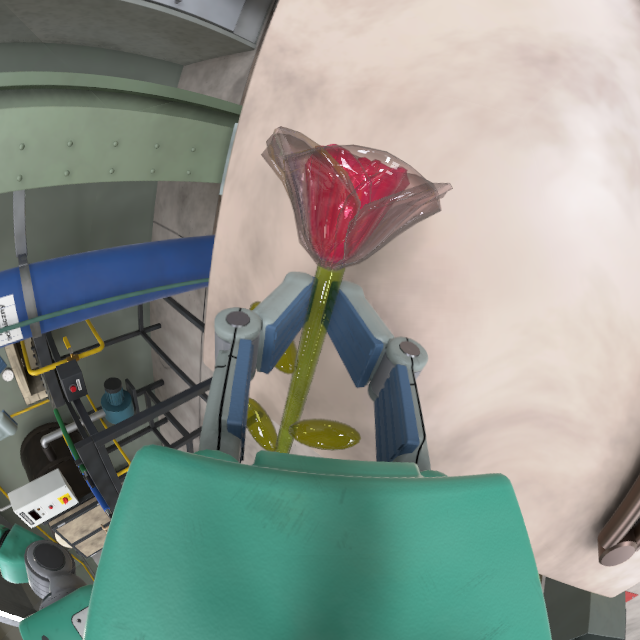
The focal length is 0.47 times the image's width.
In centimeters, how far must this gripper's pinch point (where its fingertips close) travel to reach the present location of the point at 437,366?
6.6

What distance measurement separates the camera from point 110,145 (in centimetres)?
54.6

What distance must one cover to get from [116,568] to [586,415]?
0.571 feet

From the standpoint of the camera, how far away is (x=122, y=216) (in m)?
1.493

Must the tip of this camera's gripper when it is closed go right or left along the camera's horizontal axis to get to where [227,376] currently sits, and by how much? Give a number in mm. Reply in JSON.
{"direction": "left", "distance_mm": 23}

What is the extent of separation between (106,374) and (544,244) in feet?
8.214

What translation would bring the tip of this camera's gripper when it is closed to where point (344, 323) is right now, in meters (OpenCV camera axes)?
(0.010, 0.006, -0.011)

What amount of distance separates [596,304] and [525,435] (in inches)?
2.90

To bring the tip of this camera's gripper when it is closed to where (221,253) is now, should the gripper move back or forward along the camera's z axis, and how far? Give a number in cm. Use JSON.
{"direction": "forward", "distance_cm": 7.7}

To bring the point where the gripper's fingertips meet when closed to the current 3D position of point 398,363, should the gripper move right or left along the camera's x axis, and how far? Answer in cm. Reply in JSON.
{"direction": "right", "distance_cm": 2.5}

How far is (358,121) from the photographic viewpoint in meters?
0.127

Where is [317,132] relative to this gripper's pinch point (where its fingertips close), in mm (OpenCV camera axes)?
(-1, -97, 13)

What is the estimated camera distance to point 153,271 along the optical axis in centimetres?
82.4

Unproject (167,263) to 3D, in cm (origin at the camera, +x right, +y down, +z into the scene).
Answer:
(-48.9, -18.1, 86.6)

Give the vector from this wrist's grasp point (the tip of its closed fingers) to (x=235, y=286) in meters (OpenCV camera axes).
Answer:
(-0.059, -0.019, 0.077)

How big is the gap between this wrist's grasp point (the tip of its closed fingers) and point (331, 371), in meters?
0.061

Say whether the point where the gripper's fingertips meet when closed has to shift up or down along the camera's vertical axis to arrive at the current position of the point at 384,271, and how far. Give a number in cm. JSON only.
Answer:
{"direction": "up", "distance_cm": 1.9}

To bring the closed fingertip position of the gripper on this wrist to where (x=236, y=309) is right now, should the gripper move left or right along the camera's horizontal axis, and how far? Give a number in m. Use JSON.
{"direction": "left", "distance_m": 0.027}

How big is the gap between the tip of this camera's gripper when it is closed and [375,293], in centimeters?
3.7

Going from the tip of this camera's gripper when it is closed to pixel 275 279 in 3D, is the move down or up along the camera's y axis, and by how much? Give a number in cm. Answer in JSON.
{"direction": "up", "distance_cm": 2.1}
